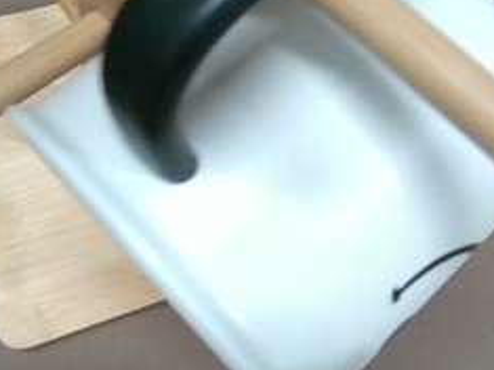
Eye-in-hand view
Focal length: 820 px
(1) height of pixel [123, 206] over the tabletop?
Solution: 29.0cm
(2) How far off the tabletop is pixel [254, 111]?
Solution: 29.2cm
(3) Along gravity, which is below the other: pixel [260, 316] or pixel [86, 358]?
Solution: pixel [86, 358]
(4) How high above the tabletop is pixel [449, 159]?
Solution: 29.2cm
